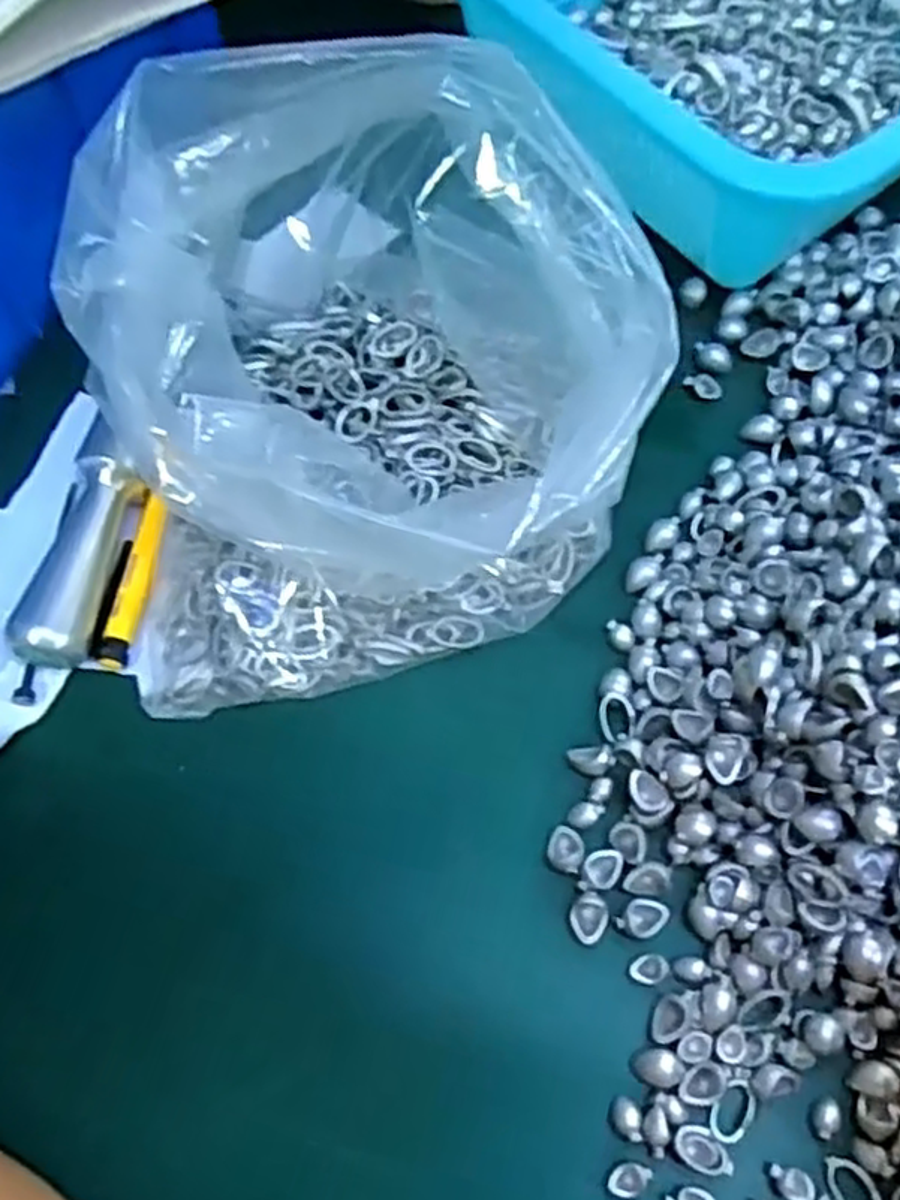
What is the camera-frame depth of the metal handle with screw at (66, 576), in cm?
29.2
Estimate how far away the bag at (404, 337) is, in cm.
27.9
